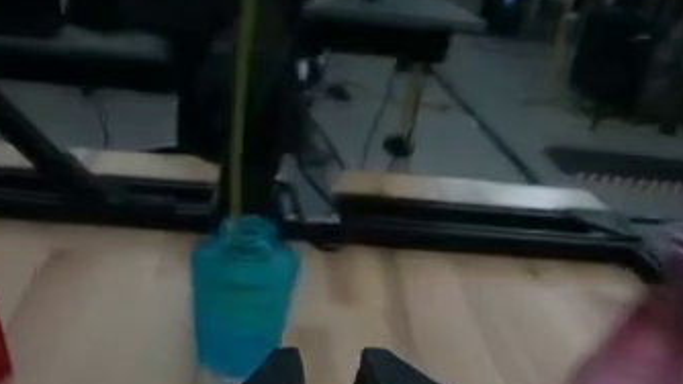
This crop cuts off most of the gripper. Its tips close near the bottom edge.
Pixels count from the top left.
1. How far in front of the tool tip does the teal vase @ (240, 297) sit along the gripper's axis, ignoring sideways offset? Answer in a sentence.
The forward distance from the fingertips along the gripper's axis to the teal vase @ (240, 297) is 27 cm.
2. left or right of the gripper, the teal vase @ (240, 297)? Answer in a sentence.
From the hand's current position, the teal vase @ (240, 297) is to the left.
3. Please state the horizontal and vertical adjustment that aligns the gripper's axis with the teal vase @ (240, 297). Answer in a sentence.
To line the gripper up with the teal vase @ (240, 297) in its own frame, it should move 3 cm left and 10 cm down.
